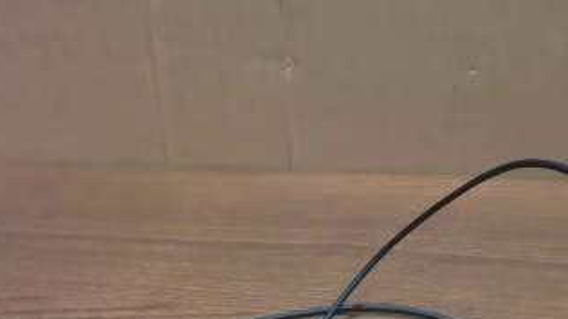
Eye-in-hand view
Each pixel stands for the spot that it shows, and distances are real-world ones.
measured distance pixel (x=202, y=226) to pixel (x=390, y=114)	224 mm
distance from pixel (x=287, y=4) to pixel (x=56, y=226)	311 mm
depth at pixel (x=390, y=114)	612 mm
depth of pixel (x=448, y=195)	550 mm
